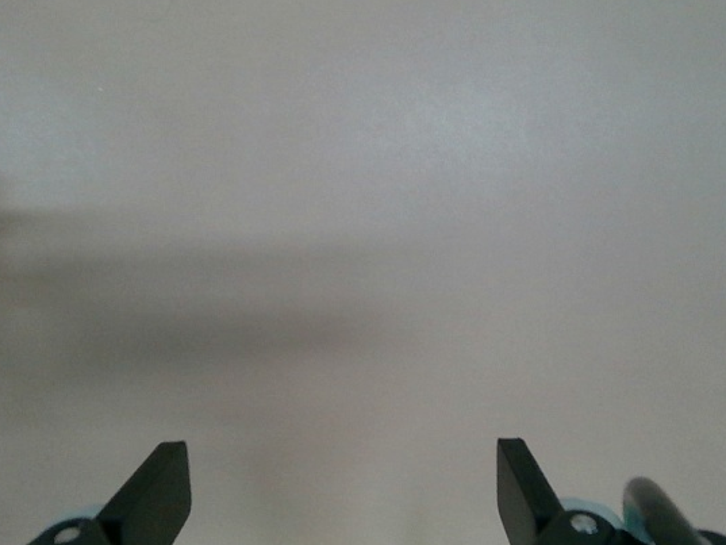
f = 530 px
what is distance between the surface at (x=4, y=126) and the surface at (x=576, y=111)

26.1 inches

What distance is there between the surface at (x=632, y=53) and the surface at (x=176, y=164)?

21.1 inches

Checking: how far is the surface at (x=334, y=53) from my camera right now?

23.0 inches

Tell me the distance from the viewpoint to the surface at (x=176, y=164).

24.1 inches

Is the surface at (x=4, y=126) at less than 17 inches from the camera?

no

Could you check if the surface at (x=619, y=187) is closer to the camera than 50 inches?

yes

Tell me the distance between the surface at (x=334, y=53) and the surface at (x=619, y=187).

14.3 inches

